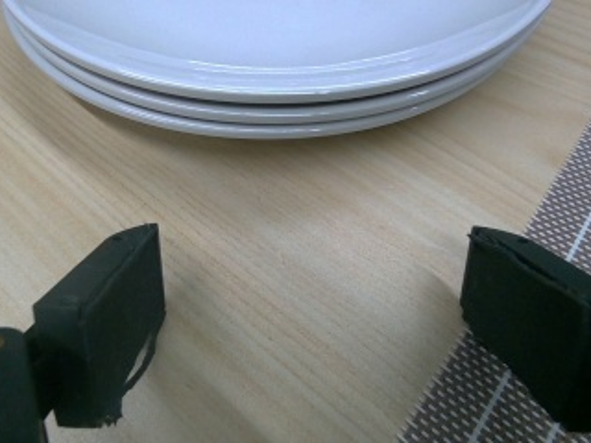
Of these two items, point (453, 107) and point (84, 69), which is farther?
point (453, 107)

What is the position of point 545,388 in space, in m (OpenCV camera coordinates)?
(0.042, 0.028, 0.069)

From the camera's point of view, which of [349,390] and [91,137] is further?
[91,137]

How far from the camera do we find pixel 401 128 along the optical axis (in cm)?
13.4

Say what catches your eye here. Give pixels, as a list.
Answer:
- plates [274, 63]

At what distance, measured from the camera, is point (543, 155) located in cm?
13.0

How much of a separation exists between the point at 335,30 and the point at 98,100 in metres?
0.09

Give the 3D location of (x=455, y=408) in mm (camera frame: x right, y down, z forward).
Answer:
(36, 43, 92)

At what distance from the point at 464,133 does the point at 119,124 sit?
0.376 ft

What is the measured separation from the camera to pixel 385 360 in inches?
3.84

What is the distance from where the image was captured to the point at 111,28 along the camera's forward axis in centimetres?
14.2

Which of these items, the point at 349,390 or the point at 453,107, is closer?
the point at 349,390

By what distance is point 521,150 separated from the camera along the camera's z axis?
13.1 centimetres

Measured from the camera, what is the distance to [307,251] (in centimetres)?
11.1

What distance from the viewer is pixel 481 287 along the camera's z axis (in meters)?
0.08

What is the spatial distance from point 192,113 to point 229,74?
0.01m

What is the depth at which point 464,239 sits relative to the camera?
11.5cm

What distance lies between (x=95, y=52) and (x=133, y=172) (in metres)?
0.04
